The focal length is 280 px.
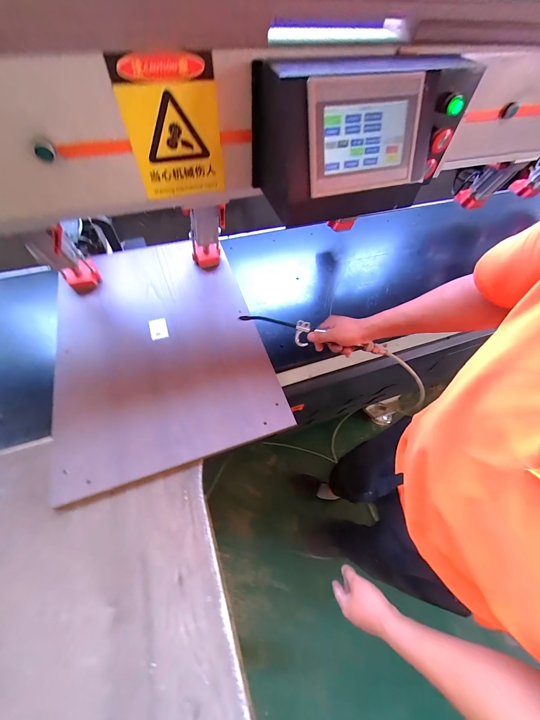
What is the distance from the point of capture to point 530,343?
0.793 feet

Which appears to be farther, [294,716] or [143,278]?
[294,716]

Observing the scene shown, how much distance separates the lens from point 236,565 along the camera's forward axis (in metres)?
1.132

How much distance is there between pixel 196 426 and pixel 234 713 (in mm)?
417

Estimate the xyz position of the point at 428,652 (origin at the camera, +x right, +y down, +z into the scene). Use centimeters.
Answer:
(20.9, 38.5, 36.6)

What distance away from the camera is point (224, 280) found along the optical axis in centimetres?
85.6

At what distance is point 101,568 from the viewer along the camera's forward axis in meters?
0.473

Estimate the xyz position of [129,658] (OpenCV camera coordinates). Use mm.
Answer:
(-209, 444, 415)

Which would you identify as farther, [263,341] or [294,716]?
[294,716]

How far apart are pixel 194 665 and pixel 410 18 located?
49.66 inches

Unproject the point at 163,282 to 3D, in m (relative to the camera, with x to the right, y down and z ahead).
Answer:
(-0.306, -0.224, 0.798)

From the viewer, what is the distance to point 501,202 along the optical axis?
1.340 m

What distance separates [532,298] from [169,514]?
2.015 feet

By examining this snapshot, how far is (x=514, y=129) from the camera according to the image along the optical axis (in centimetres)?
82.9

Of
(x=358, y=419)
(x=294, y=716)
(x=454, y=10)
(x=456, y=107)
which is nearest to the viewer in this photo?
(x=456, y=107)

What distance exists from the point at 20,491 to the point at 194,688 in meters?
0.446

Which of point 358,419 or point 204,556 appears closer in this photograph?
point 204,556

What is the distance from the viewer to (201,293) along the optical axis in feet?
2.619

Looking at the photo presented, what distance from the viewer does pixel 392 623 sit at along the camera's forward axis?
0.422 m

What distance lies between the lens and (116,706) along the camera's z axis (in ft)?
1.270

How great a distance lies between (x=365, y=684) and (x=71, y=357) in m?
1.450

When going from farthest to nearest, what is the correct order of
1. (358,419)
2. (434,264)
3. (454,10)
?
(358,419)
(434,264)
(454,10)

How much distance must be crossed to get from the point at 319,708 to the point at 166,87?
5.593ft
